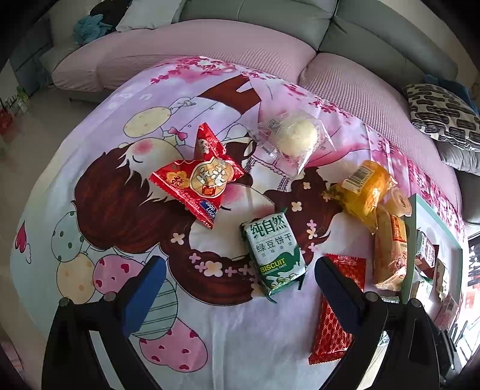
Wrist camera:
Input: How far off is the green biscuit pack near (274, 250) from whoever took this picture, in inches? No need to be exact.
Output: 6 inches
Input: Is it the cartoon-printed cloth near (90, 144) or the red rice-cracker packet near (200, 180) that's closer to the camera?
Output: the red rice-cracker packet
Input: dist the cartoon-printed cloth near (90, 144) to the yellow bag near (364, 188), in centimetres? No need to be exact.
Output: 35 centimetres
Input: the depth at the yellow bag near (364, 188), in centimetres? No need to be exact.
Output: 16 centimetres
